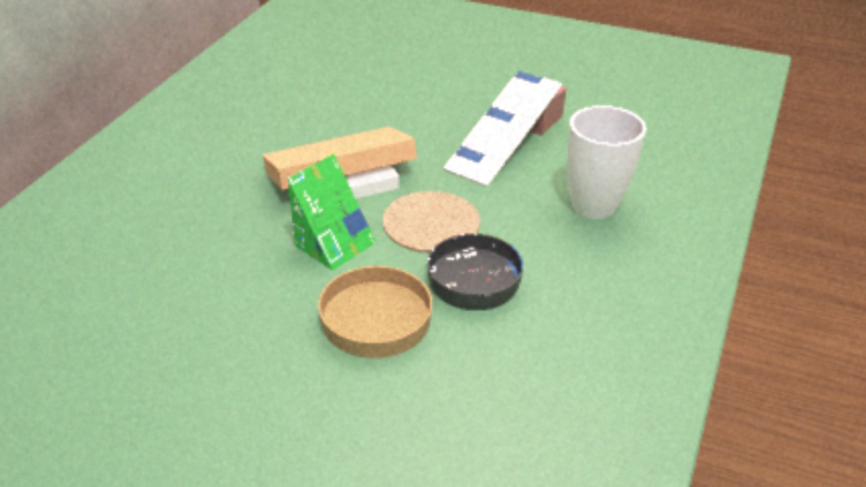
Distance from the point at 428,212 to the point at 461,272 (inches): 3.9
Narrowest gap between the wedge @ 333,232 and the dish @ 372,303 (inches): 1.2
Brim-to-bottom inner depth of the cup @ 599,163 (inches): 3.6
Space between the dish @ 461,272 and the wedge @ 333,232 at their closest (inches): 2.6
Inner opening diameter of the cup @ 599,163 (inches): 2.6
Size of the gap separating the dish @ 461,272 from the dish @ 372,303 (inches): 0.4
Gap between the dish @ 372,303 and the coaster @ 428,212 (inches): 2.0
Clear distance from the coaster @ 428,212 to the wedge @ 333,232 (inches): 0.5
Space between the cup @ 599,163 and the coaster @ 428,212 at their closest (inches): 3.7
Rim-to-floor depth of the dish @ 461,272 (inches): 0.6
